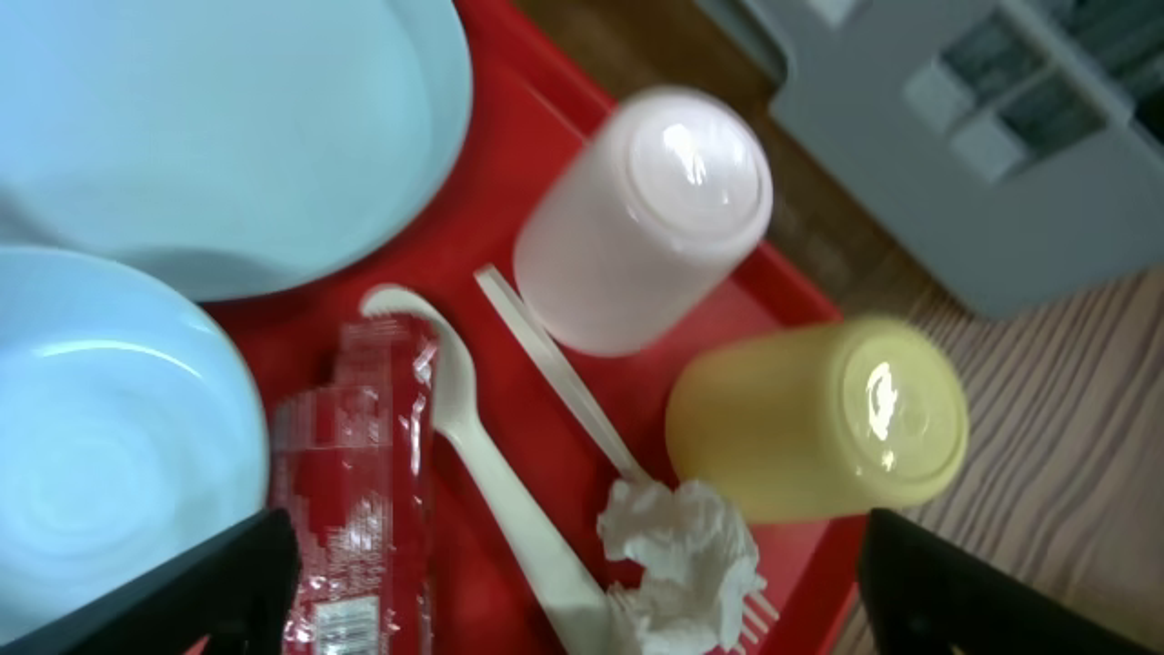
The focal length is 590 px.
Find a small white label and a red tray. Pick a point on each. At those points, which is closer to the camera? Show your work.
Small white label: pixel (346, 619), depth: about 16.5 cm
Red tray: pixel (539, 106), depth: about 25.9 cm
Depths: 16.5 < 25.9
Answer: small white label
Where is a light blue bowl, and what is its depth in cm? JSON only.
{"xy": [131, 408], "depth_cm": 18.2}
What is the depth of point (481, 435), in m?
0.206
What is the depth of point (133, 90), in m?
0.208
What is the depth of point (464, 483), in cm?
21.1
